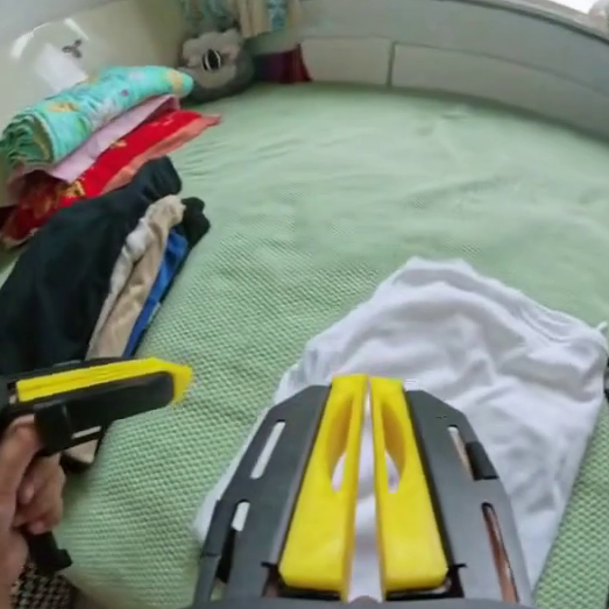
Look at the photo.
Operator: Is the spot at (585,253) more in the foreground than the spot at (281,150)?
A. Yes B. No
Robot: A
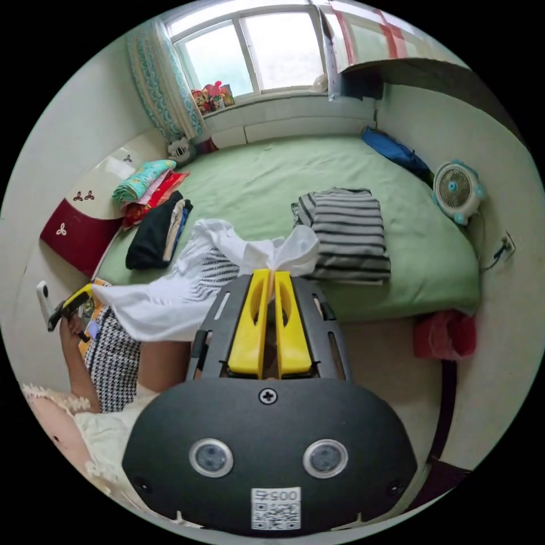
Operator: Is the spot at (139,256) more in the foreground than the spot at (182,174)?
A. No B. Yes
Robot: B
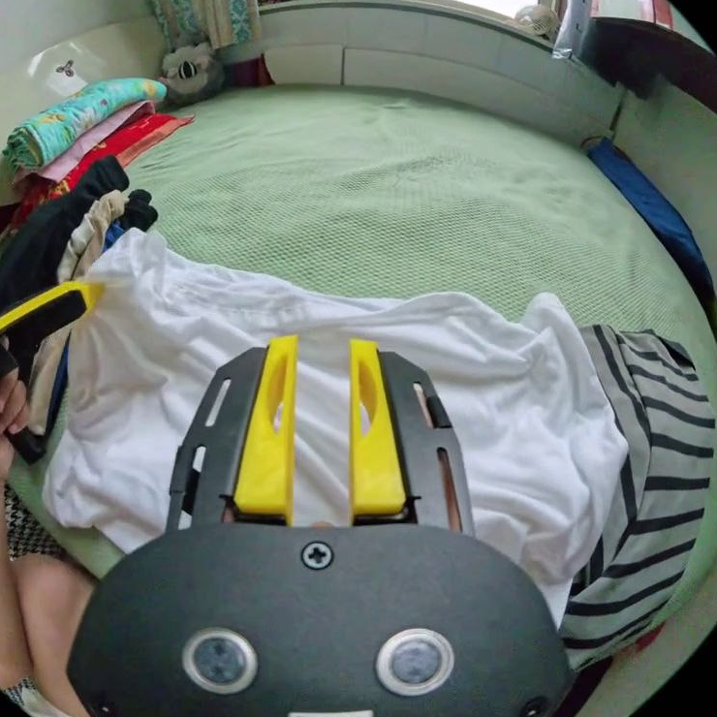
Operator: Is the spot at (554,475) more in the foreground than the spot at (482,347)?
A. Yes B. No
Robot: A
